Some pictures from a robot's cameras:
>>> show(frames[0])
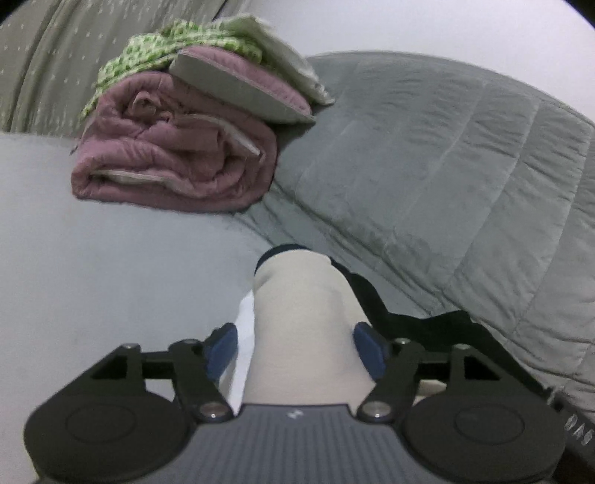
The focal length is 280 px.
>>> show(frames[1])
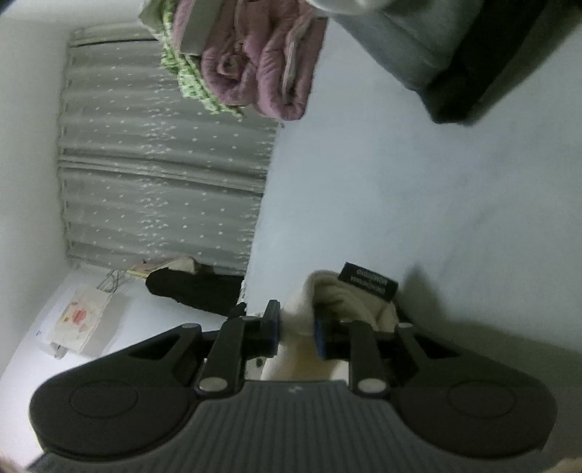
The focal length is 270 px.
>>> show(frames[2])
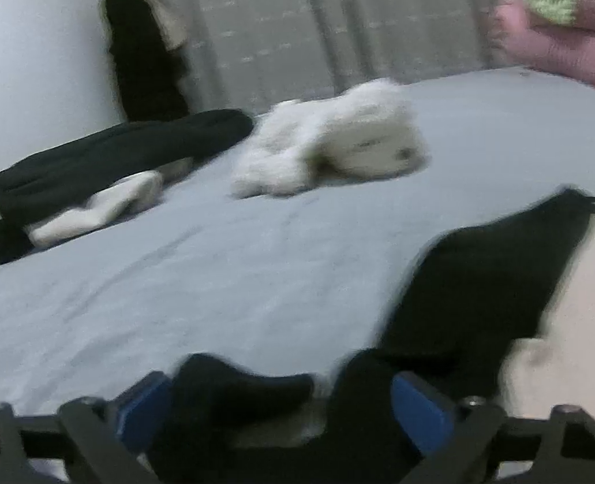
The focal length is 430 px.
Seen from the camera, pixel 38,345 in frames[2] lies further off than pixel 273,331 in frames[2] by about 0.061 m.
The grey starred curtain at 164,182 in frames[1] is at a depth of 2.179 m.
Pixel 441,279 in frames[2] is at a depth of 0.247 m.
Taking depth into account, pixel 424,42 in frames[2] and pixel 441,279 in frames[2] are 2.148 m apart.
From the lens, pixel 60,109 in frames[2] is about 1.771 m away.
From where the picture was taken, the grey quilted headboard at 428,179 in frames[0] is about 0.475 m away.
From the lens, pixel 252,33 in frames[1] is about 0.531 m away.
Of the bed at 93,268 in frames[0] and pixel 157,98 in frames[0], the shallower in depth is the bed at 93,268 in frames[0].
